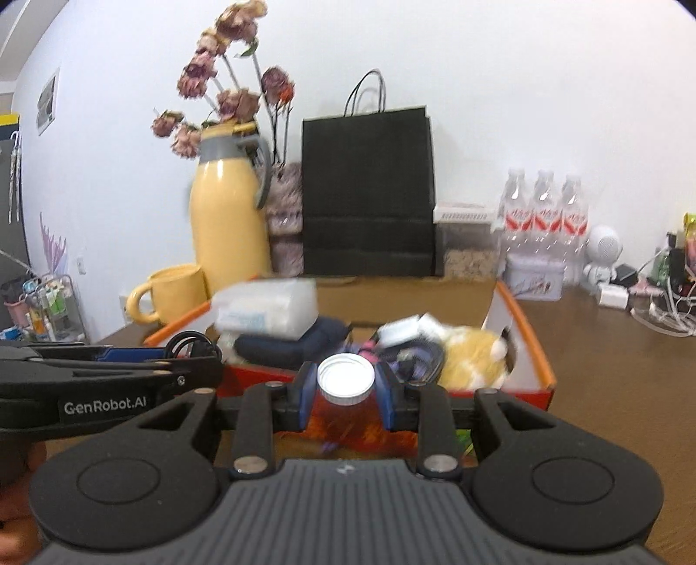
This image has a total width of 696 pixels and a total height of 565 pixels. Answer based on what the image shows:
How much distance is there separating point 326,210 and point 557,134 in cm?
50.1

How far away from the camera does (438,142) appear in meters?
0.59

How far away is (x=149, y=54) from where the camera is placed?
0.73 meters

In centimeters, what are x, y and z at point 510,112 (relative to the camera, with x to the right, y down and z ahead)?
(32.3, -35.5, 51.7)

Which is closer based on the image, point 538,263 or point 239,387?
point 239,387

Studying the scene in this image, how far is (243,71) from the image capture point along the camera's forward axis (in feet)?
2.17

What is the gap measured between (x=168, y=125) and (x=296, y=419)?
29.85 inches

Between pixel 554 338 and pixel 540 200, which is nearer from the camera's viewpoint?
pixel 554 338

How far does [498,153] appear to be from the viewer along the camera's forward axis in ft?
1.82

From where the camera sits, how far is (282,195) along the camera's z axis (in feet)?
2.01

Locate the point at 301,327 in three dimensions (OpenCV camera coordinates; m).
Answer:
(-0.041, 0.031, 0.275)

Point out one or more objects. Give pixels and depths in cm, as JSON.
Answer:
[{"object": "dark pouch", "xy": [292, 346], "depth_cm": 27.4}, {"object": "white cap", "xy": [346, 378], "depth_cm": 13.6}, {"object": "red box", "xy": [529, 343], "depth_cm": 23.0}, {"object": "yellow plush", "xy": [472, 352], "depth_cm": 25.2}]

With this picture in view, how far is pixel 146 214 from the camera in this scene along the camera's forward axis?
92.7cm

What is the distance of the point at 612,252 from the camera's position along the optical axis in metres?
0.47

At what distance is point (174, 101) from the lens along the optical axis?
75.5cm

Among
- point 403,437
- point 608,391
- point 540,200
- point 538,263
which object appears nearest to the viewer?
point 403,437

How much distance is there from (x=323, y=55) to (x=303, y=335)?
647 mm

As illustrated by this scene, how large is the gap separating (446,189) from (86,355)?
640mm
